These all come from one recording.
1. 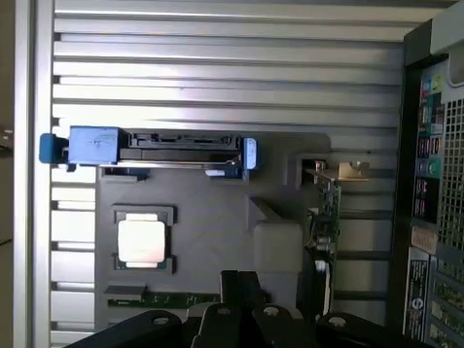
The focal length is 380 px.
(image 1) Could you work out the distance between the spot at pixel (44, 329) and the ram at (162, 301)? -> 12.7 centimeters
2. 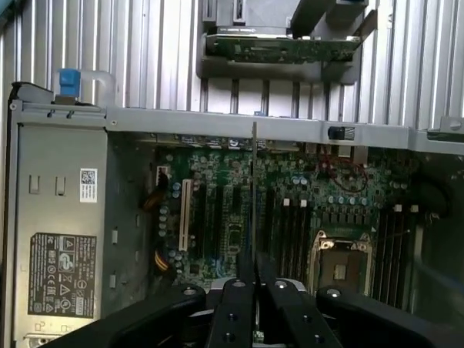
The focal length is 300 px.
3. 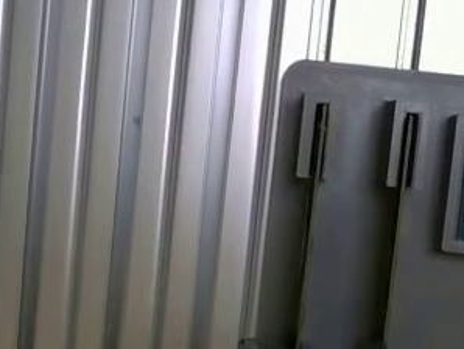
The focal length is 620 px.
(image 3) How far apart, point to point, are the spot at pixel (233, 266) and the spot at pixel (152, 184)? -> 5.2 centimeters
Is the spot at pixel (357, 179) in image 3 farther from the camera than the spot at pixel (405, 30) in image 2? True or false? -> False
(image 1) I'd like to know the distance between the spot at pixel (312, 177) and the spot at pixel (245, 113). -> 8.9 centimeters
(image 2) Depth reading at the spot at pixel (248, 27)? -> 37.4 centimeters
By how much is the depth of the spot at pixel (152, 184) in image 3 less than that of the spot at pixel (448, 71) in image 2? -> 11.6 centimeters
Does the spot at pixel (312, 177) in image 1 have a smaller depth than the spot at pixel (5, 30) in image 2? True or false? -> True
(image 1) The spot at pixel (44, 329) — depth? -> 36.2 centimeters
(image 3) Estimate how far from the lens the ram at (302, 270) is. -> 26.8 centimeters
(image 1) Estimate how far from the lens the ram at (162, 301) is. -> 34.2 centimeters
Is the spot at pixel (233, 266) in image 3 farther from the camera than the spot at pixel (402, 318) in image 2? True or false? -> True
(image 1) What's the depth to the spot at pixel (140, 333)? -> 9.4 centimeters
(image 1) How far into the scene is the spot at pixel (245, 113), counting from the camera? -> 36.2 centimeters
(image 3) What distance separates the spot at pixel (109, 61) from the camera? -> 27.9 centimeters
